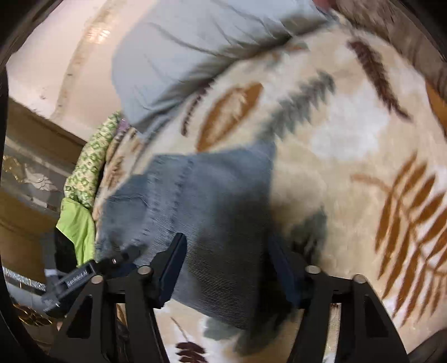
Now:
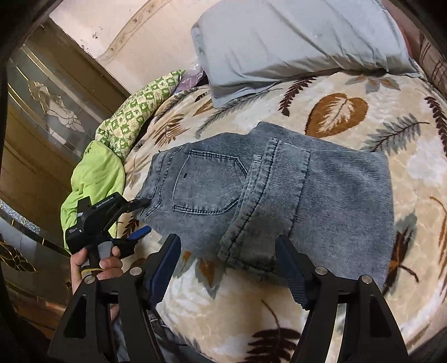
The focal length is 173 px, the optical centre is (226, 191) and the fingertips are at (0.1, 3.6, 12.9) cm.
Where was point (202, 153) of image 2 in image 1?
[120, 199]
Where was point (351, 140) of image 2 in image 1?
[235, 140]
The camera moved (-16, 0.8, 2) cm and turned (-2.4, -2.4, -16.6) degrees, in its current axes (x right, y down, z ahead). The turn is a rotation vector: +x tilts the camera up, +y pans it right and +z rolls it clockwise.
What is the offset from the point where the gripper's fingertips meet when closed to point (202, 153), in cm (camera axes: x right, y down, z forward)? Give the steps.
In image 1: (120, 199)
Lens distortion: too large to triangulate
Depth: about 30.2 cm
Right of the camera: about -4.4 cm
Down from the camera: about -6.8 cm
Offset = (right, down, depth) - fingertips = (-4.4, -6.8, 30.2) - (0.1, 3.6, 12.9) = (-4.5, -10.4, 17.3) cm
Between the fingers? no
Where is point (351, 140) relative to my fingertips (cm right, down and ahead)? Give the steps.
In image 1: (235, 140)
Lens distortion: too large to triangulate
Depth: about 22.5 cm
Right of the camera: about 20.7 cm
Down from the camera: about -8.5 cm
Offset = (right, down, depth) - fingertips = (20.7, -8.5, 22.5) - (0.1, 3.6, 12.9) = (20.6, -12.1, 9.6) cm
Between the fingers? no
